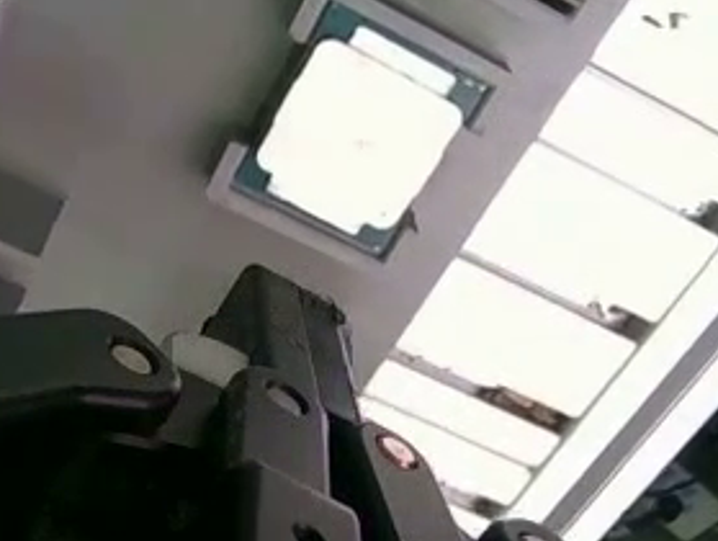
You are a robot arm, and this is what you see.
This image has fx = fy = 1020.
The surface at (621, 323) has a depth from the camera of 329 millimeters.
The small square silver-topped cpu at (377, 130) sits 271 millimeters from the camera.
distance from the surface at (621, 323) to the small square silver-topped cpu at (377, 130) is roughly 109 millimeters
The surface at (505, 78) sits 273 millimeters from the camera.
Relative to the camera, the surface at (685, 501) sits at a depth of 1372 millimeters.
